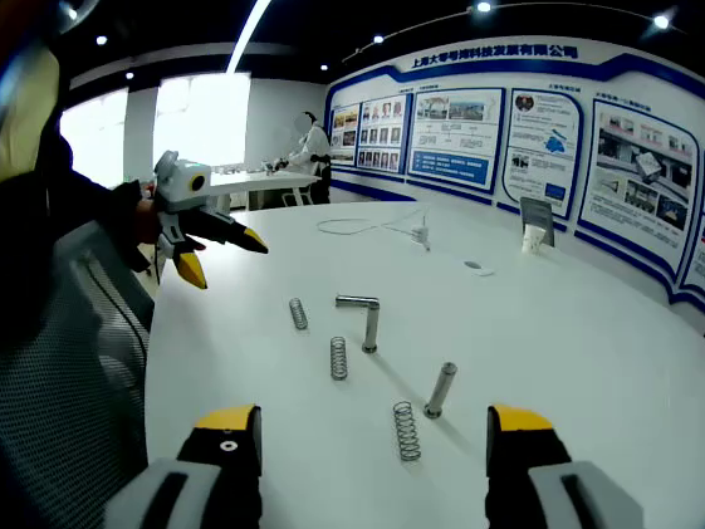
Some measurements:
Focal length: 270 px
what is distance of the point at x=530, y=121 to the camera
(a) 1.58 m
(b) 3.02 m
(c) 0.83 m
(a)
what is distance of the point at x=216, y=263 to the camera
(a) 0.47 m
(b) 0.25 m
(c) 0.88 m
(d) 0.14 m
(a)
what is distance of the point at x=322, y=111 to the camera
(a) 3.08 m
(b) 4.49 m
(b)
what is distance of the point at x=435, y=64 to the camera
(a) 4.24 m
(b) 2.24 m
(b)
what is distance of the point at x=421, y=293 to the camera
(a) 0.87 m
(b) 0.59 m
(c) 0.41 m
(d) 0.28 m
(c)
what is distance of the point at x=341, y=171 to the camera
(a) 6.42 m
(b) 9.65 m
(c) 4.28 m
(c)
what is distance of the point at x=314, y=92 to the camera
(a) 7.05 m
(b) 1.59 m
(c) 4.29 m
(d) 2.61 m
(c)
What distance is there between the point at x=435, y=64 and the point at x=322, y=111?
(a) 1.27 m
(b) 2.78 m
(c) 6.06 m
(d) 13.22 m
(b)
